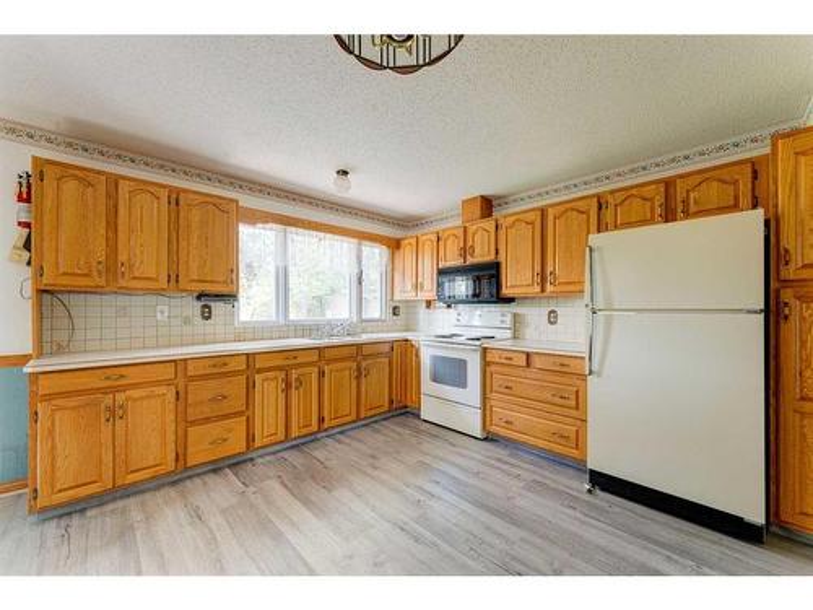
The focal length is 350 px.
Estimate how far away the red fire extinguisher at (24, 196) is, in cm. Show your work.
Edge pixels: (23, 171), (23, 228)
True span ≈ 37.2 cm
Span in pixels = 228 - 171 = 57 px
Depth = focal length × true span / span in pixels = 350 × 37.2 / 57 = 228.4 cm
